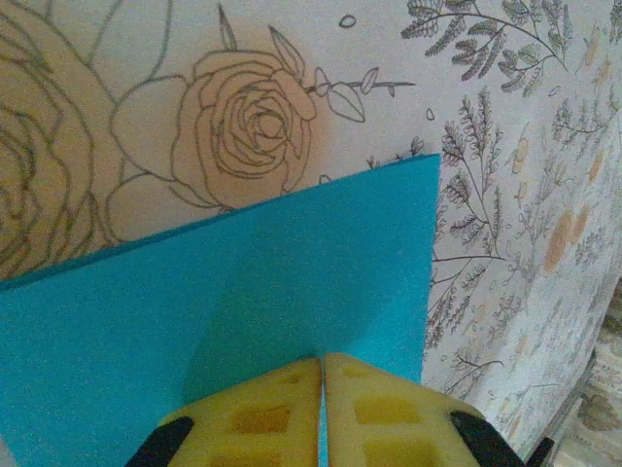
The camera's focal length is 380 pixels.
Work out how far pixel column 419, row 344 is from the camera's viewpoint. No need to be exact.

13cm, roughly.

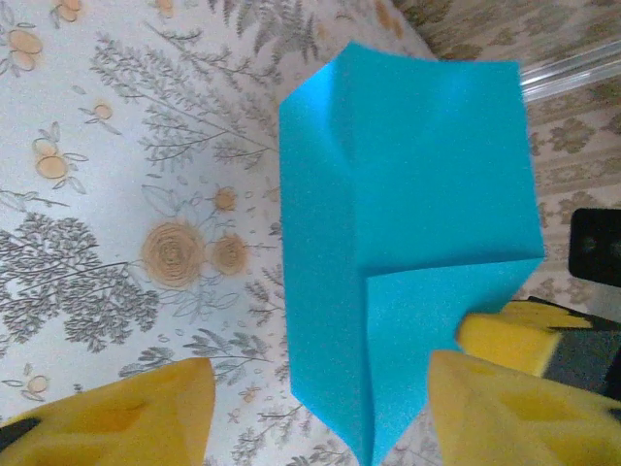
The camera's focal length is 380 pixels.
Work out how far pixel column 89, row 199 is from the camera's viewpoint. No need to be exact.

20cm, roughly.

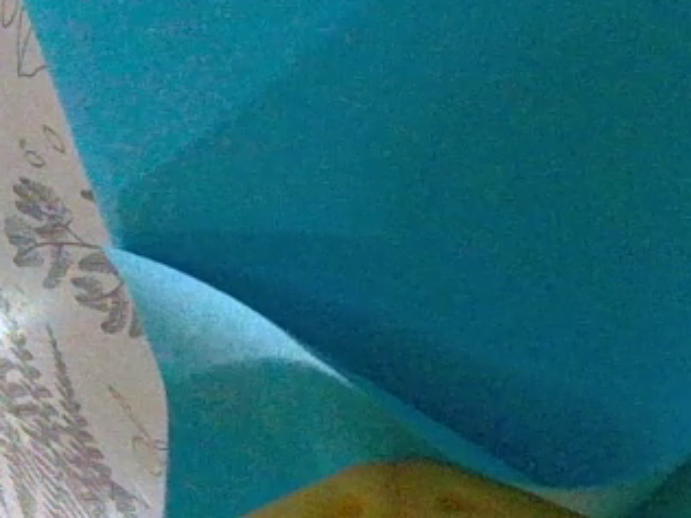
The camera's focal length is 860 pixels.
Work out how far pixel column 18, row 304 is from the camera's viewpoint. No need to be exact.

17cm, roughly.

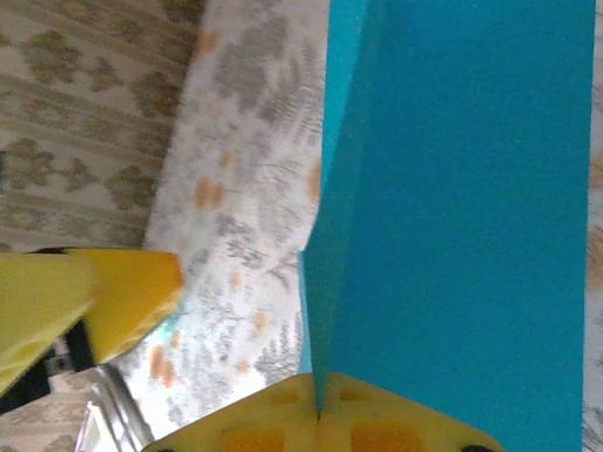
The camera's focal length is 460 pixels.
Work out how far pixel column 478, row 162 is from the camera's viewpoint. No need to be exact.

15cm, roughly.

